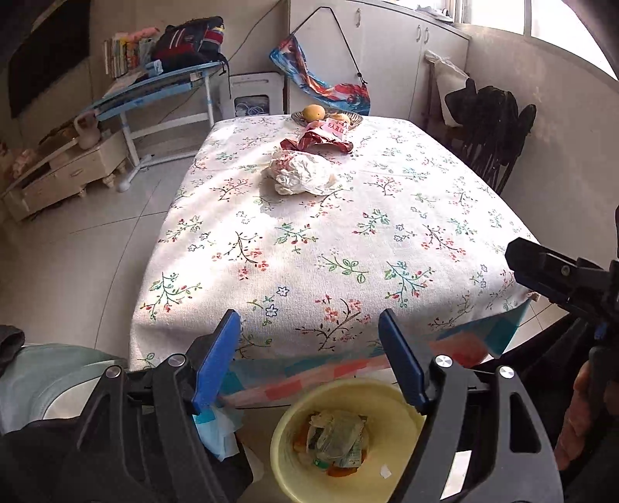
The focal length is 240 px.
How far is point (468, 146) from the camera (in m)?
1.04
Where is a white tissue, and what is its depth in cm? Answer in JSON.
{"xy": [297, 171], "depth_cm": 25.1}
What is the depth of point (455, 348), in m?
0.33
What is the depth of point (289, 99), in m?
1.15
